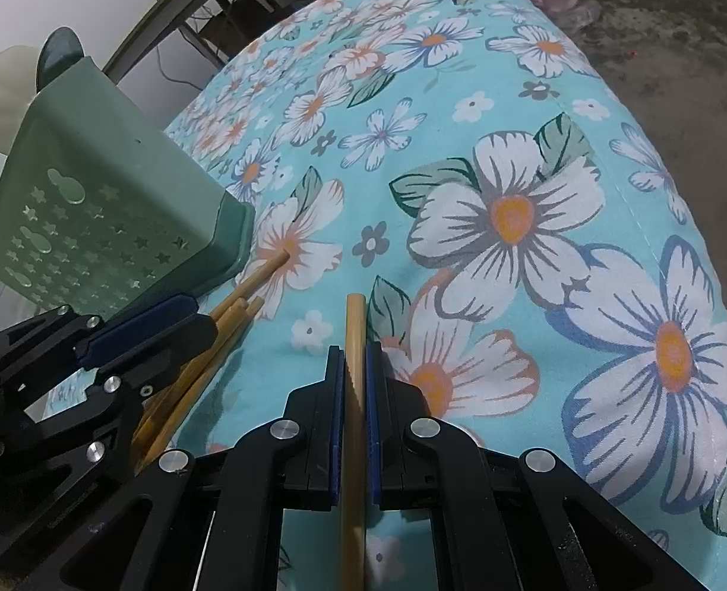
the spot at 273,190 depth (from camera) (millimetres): 201
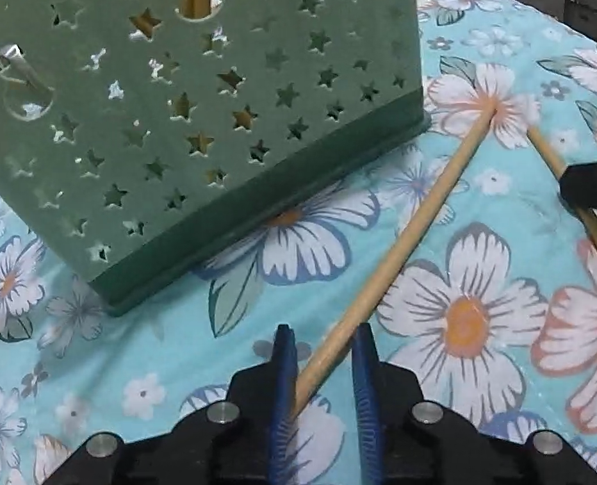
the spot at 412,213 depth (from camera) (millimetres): 151
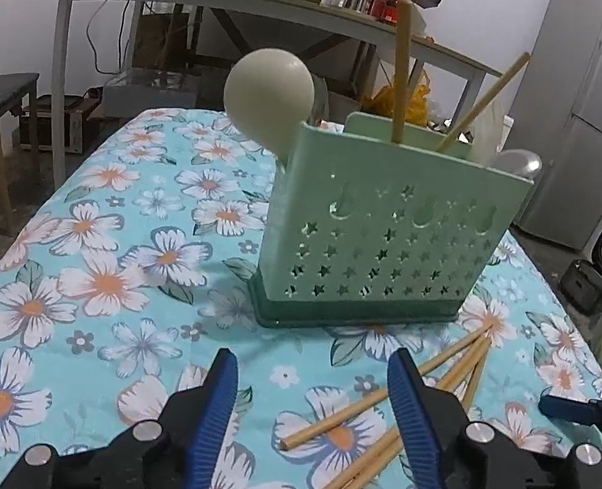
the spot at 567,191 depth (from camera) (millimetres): 1727
